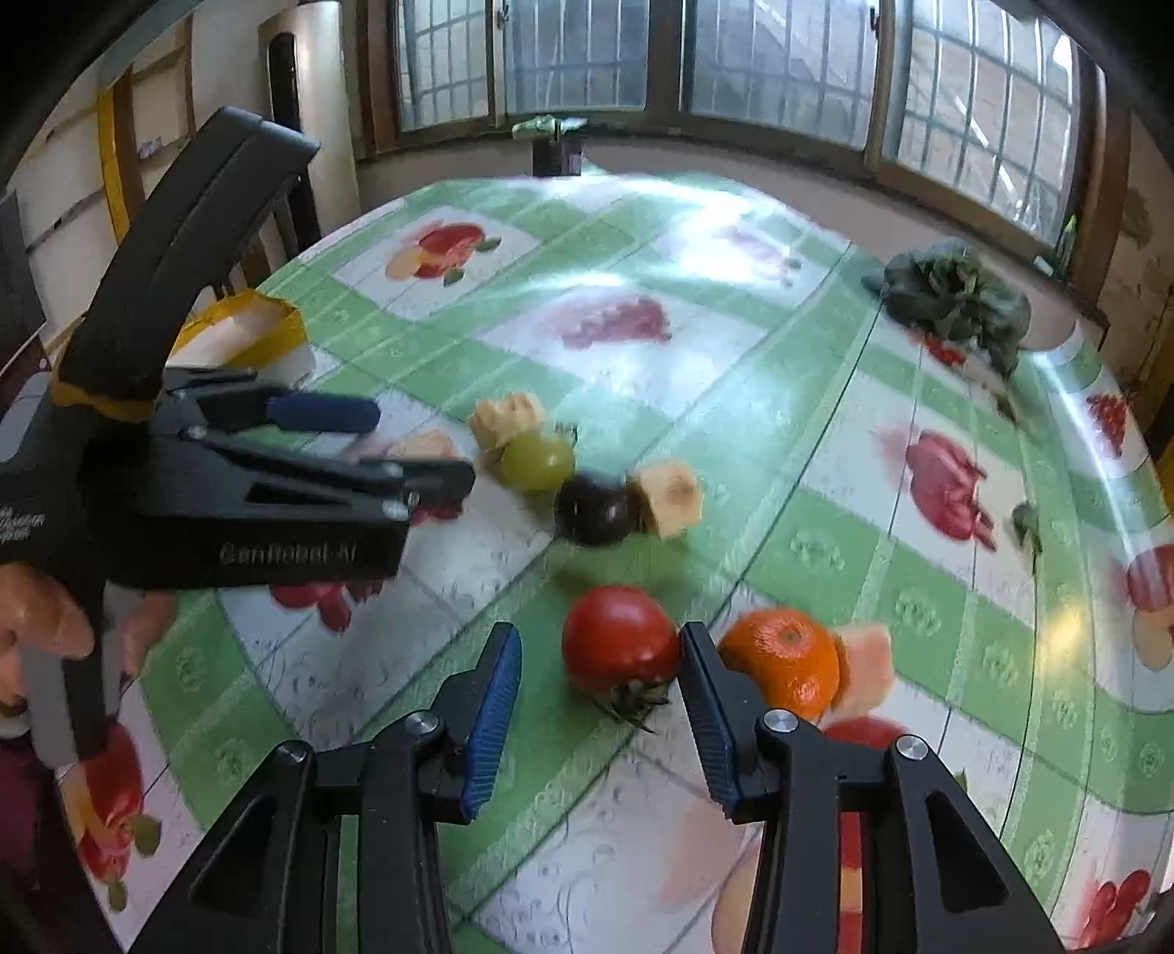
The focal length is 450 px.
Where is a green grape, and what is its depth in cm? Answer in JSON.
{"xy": [536, 461], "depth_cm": 16.1}
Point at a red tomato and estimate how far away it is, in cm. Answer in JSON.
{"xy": [617, 634], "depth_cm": 11.0}
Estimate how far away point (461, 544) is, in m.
0.160
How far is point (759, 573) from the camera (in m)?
0.153
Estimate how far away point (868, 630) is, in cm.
11.2
